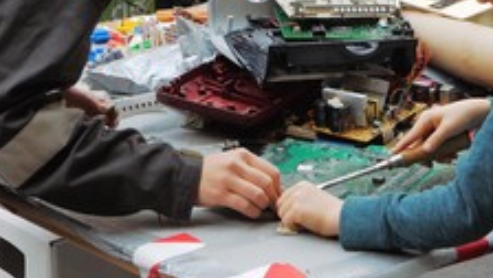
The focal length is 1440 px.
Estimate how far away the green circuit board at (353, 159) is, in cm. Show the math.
Edge pixels: (261, 155), (451, 174)
Actual size ≈ 27.7 cm
Size in the image = √((451 − 261)² + (174 − 155)²) = 191 px
Depth = focal length × actual size ÷ size in the image = 1440 × 27.7 ÷ 191 = 208.8 cm
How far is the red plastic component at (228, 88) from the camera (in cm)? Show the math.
Edge pixels: (156, 97), (320, 86)
Actual size ≈ 26.0 cm
Size in the image = √((320 − 156)² + (97 − 86)²) = 164 px
Depth = focal length × actual size ÷ size in the image = 1440 × 26.0 ÷ 164 = 228.3 cm
